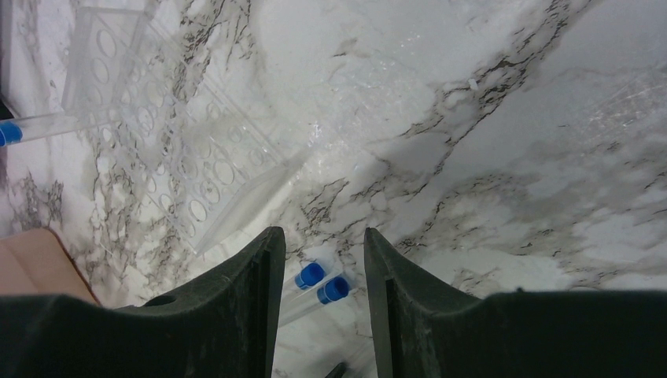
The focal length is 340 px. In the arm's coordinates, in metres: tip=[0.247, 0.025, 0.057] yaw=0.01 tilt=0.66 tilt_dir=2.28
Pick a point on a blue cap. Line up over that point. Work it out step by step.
Blue cap: at (334, 290)
Going straight down, the gripper lands at: (364, 197)
Error right in the picture ≈ -0.015 m
Error up in the picture ≈ -0.061 m
Picture right, in the arm's axes = (cos(yaw), sin(yaw)) = (cos(0.01), sin(0.01)) = (1.000, 0.010)
Picture up, in the arm's axes = (-sin(yaw), cos(yaw)) = (-0.010, 1.000)
Move = error right * picture right + error up * picture up = -0.015 * (1.000, 0.010) + (-0.061) * (-0.010, 1.000) = (-0.014, -0.061) m
Target = tip + move = (0.247, 0.025) + (-0.014, -0.061) = (0.233, -0.036) m
Length of the move = sqrt((-0.014)^2 + (-0.061)^2) = 0.063 m
Already lined up (within 0.02 m)? 0.063 >= 0.02, so no
